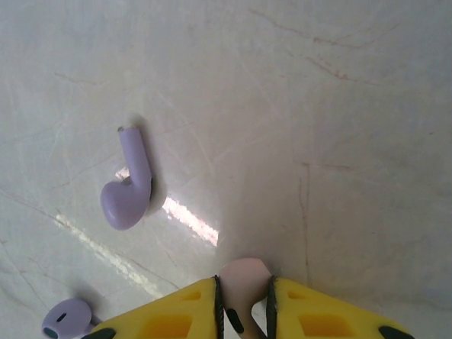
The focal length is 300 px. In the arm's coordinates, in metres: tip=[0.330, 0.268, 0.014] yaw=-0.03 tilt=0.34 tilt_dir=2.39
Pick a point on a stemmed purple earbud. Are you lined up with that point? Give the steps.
Stemmed purple earbud: pixel (126, 193)
Spot straight below the gripper: (245, 295)
Error right in the image ≈ -0.036 m
Error up in the image ≈ 0.031 m
Image right, in the arm's axes = (cos(yaw), sin(yaw)) = (cos(-0.03), sin(-0.03)) = (1.000, -0.030)
Image up, in the arm's axes = (-sin(yaw), cos(yaw)) = (0.030, 1.000)
Move = error right × image right + error up × image up = -0.036 × (1.000, -0.030) + 0.031 × (0.030, 1.000) = (-0.035, 0.032) m
Target = tip + move = (0.330, 0.268) + (-0.035, 0.032) = (0.295, 0.300) m
Distance to move = √((-0.035)² + 0.032²) = 0.047 m
Lined up (within 0.02 m)? 0.047 ≥ 0.02, so no
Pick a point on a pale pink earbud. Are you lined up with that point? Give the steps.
Pale pink earbud: pixel (244, 277)
Spot straight below the gripper: (245, 295)
Error right in the image ≈ 0.001 m
Error up in the image ≈ 0.008 m
Image right, in the arm's axes = (cos(yaw), sin(yaw)) = (cos(-0.03), sin(-0.03)) = (1.000, -0.030)
Image up, in the arm's axes = (-sin(yaw), cos(yaw)) = (0.030, 1.000)
Move = error right × image right + error up × image up = 0.001 × (1.000, -0.030) + 0.008 × (0.030, 1.000) = (0.001, 0.008) m
Target = tip + move = (0.330, 0.268) + (0.001, 0.008) = (0.331, 0.276) m
Distance to move = √(0.001² + 0.008²) = 0.008 m
Lined up (within 0.02 m)? 0.008 < 0.02, so yes
